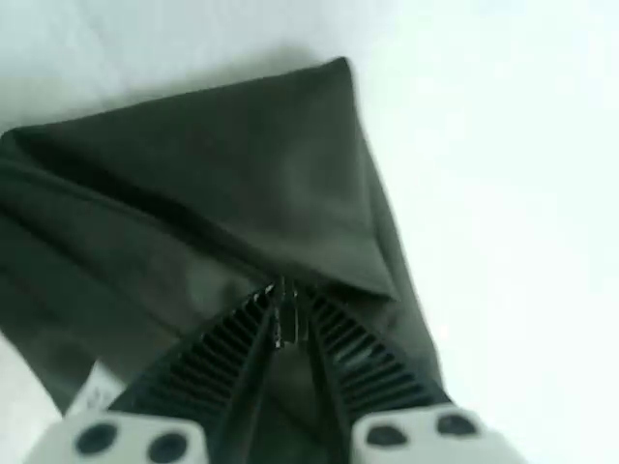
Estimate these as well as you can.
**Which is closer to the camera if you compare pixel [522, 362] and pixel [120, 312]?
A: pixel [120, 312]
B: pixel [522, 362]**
A

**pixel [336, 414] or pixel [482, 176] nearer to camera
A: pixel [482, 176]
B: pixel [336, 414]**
B

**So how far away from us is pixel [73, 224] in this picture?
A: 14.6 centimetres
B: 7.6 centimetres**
A

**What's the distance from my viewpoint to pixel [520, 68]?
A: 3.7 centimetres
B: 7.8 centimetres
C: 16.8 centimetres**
C

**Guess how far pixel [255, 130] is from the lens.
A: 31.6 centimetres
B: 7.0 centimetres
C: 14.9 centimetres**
C

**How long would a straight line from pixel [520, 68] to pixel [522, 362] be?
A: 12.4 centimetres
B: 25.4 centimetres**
A

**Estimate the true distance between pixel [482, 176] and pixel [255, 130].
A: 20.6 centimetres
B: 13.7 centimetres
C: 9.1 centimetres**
C

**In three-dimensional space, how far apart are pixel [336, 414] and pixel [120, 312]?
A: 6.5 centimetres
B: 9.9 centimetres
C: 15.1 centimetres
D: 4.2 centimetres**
B

